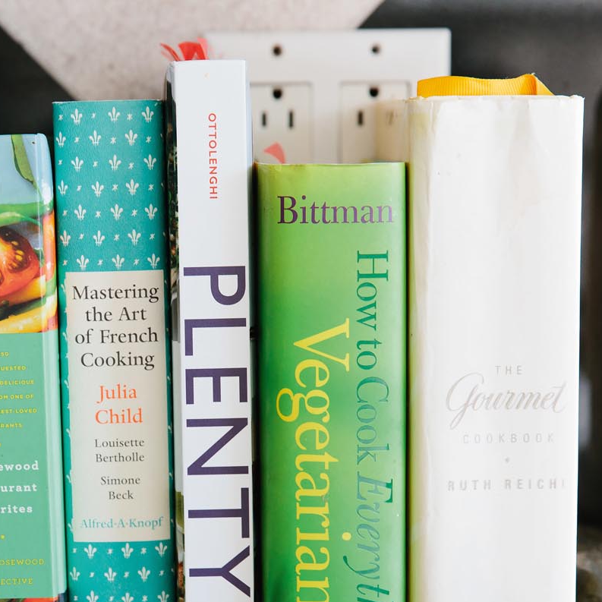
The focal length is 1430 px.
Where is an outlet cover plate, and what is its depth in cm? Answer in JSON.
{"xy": [330, 85], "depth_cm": 65.4}
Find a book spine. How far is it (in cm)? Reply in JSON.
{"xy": [215, 401], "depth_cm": 55.2}
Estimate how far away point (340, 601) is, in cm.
55.5
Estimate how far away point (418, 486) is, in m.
0.551
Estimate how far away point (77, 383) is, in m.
0.567
